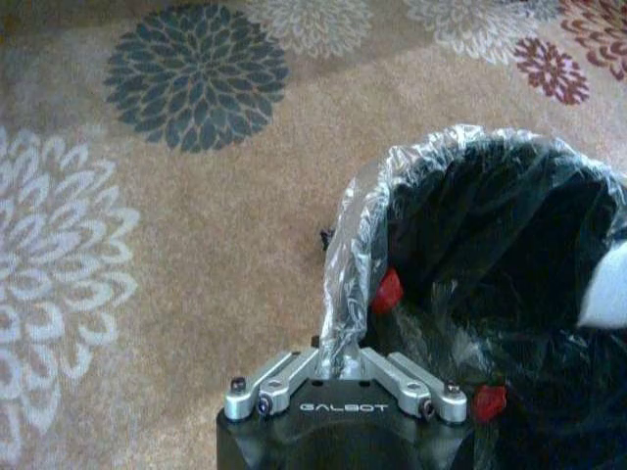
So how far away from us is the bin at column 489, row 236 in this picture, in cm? About 23.5 cm.
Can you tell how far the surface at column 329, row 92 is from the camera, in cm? About 70.8 cm.
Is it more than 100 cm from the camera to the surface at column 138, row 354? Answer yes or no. No.
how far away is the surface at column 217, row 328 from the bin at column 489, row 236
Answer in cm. About 37.9 cm.
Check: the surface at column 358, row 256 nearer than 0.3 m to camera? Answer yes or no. Yes.
